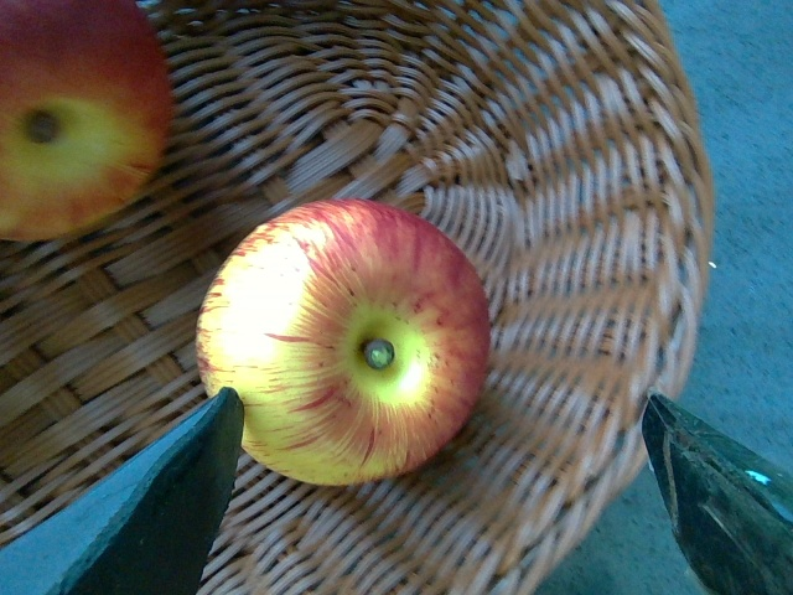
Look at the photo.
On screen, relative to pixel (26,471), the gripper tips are higher.
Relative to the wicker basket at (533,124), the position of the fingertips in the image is lower.
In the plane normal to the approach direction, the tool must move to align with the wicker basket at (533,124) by 1.7 in to the right and 1.4 in up.
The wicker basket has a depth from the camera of 7.5 in.
